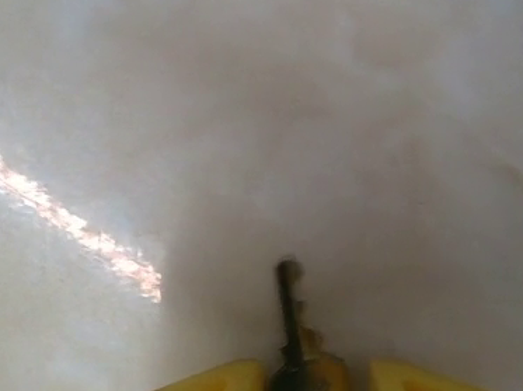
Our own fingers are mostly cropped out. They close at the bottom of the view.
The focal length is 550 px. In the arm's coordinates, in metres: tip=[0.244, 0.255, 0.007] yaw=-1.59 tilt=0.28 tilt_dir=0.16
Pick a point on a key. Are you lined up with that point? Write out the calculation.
Key: at (288, 320)
Going straight down, the gripper lands at: (315, 386)
Error right in the image ≈ -0.004 m
Error up in the image ≈ 0.012 m
Image right, in the arm's axes = (cos(yaw), sin(yaw)) = (cos(-1.59), sin(-1.59)) = (-0.019, -1.000)
Image up, in the arm's axes = (-sin(yaw), cos(yaw)) = (1.000, -0.019)
Move = error right × image right + error up × image up = -0.004 × (-0.019, -1.000) + 0.012 × (1.000, -0.019) = (0.012, 0.004) m
New position = tip + move = (0.244, 0.255) + (0.012, 0.004) = (0.256, 0.259) m
Distance to move = √(0.012² + 0.004²) = 0.013 m
Lined up (within 0.02 m)? 0.013 < 0.02, so yes
